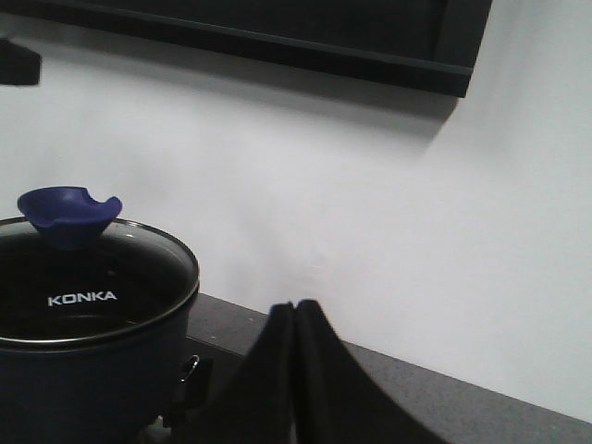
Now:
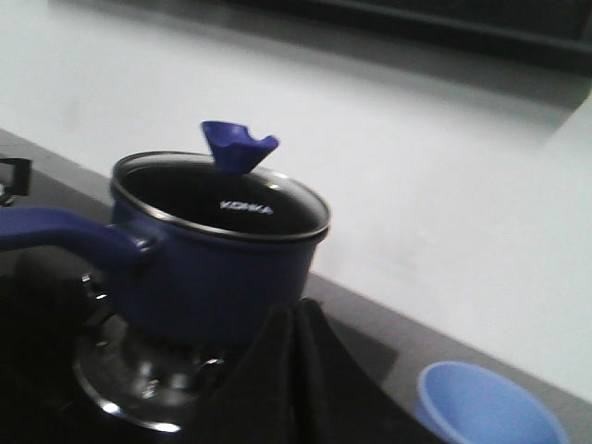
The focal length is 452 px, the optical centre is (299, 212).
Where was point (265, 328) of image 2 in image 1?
on the gripper
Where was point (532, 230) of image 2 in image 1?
[420, 241]
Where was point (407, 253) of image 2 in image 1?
[307, 275]
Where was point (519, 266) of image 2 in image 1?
[412, 277]
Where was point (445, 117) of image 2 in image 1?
[325, 136]
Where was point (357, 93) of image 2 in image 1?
[235, 115]
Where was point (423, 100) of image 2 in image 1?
[301, 119]
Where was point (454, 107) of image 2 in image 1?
[332, 125]
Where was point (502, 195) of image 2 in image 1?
[389, 209]
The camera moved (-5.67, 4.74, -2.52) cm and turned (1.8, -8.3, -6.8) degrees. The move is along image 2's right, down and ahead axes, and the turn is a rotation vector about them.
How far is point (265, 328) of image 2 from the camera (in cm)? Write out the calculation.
In image 1: it moves with the camera, so can't triangulate
Estimated depth: about 9.7 cm
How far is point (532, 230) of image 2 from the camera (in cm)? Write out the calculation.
In image 1: (420, 241)
Lens distortion: small
Corrected for the turn = (420, 241) rotated by (-1.8, 8.3, 6.8) degrees = (488, 276)
Shift in y = 276 - 230 = 46 px
Pixels from centre = 276 - 212 = 64 px
Depth = (focal length * move down - pixels from centre * move ahead) / shift = (452 * 4.74 - 64 * (-2.52)) / 46 = (2142.48 - (-161.28)) / 46 = 2303.76 / 46 = 50.1 cm
